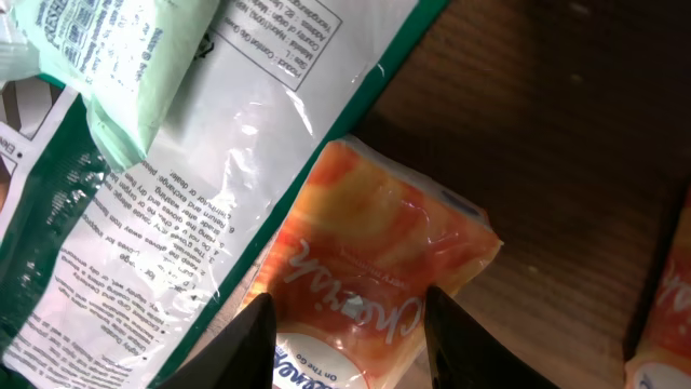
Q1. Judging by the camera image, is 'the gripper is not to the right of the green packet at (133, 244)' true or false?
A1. False.

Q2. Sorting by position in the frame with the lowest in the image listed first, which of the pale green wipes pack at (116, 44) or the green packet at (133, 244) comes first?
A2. The green packet.

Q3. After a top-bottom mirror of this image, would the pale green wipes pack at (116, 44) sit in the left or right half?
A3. Left.

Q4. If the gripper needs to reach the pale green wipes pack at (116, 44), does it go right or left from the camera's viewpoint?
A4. Left.

